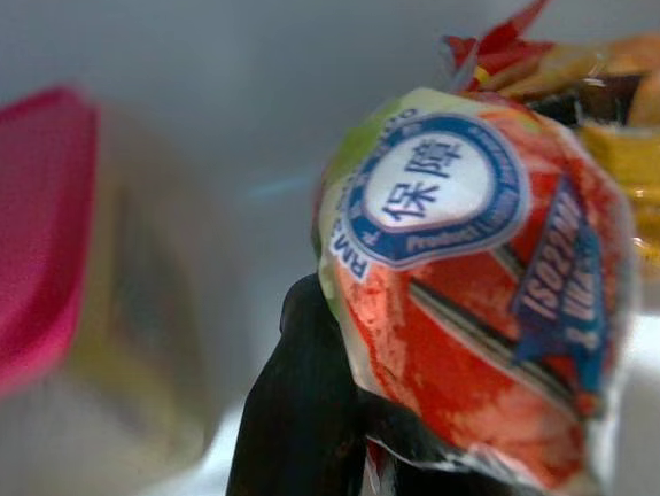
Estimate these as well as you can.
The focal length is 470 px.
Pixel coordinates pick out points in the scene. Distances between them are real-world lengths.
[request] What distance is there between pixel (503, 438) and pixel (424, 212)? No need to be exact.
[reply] 30mm
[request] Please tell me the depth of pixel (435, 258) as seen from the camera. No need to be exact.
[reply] 57mm
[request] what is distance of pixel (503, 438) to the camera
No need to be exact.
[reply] 58mm
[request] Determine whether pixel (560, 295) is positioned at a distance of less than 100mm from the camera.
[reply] Yes
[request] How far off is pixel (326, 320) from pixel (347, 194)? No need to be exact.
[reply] 18mm
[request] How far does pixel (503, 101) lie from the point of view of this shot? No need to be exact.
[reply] 67mm
